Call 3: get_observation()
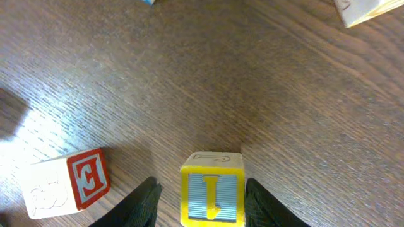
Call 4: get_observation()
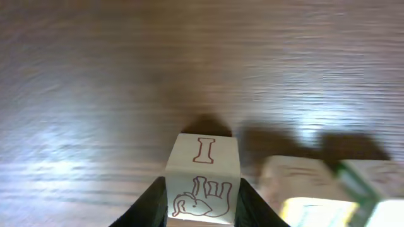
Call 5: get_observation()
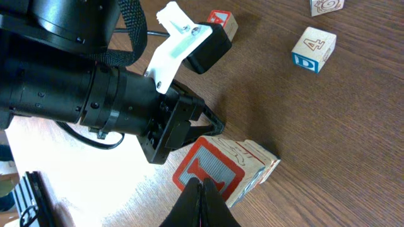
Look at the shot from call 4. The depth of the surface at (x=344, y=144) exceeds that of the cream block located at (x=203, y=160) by 2 cm.
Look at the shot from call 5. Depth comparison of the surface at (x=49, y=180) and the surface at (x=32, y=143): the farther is the surface at (x=32, y=143).
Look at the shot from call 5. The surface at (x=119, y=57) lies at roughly 16 cm from the camera.
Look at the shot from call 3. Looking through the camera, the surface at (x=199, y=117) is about 13 cm away.
